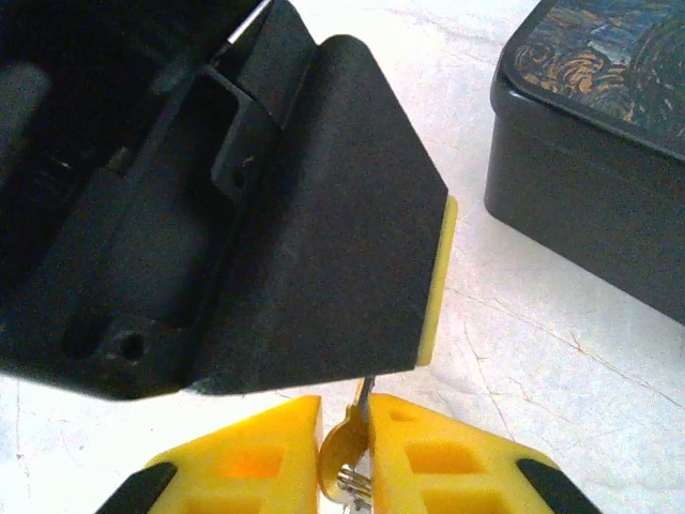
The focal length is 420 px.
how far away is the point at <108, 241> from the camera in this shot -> 0.046 meters.
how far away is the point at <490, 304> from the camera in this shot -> 0.183 meters.
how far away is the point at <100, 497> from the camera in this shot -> 0.197 meters.
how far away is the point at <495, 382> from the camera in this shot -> 0.172 meters.
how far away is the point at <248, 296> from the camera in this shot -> 0.053 meters.
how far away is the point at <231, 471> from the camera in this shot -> 0.072 meters.
